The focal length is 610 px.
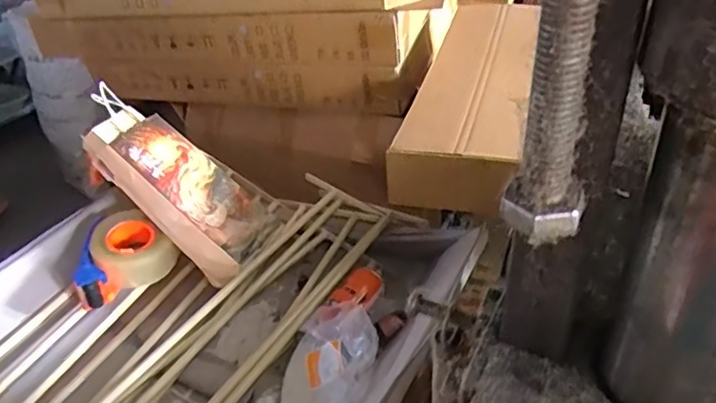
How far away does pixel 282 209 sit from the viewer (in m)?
1.222

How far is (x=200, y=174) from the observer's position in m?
1.022

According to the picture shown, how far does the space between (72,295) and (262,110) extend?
0.654 m

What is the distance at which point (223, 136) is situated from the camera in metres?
1.587

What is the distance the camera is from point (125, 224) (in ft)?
3.414

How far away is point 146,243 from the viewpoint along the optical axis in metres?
1.049

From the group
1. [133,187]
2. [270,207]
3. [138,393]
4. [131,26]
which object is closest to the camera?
[138,393]

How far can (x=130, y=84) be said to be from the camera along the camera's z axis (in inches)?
57.31

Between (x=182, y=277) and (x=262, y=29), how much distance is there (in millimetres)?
556

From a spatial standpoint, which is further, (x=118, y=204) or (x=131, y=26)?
(x=131, y=26)

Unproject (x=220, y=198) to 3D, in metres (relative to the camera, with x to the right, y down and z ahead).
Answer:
(-0.232, -0.005, 1.021)

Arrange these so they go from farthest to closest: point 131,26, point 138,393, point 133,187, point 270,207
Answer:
point 131,26 → point 270,207 → point 133,187 → point 138,393

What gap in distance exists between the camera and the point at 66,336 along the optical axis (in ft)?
3.122

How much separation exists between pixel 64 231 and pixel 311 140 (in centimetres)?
62.4

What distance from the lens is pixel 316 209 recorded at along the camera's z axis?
3.761 feet

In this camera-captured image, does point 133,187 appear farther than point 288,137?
No

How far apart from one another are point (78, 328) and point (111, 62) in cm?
75.2

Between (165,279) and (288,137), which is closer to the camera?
(165,279)

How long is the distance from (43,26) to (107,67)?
16.3 centimetres

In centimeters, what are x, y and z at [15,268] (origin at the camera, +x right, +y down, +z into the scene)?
(-55.1, 10.7, 97.3)

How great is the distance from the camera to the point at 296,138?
147.7cm

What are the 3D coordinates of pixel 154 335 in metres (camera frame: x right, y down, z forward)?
(-0.342, 0.225, 1.015)

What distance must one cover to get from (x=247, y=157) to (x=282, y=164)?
0.371ft
